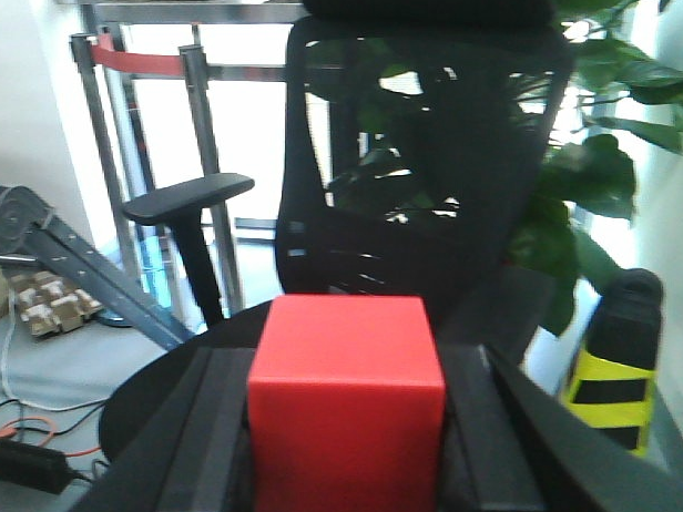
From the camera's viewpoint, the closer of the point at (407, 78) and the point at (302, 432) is the point at (302, 432).
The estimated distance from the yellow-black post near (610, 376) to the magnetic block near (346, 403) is thirty-five inches.
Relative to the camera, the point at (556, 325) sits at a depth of forty-seven inches.
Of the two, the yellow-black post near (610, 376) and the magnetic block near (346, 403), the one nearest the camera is the magnetic block.
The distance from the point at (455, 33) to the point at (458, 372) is thirty inches.
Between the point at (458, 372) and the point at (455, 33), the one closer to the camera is the point at (458, 372).
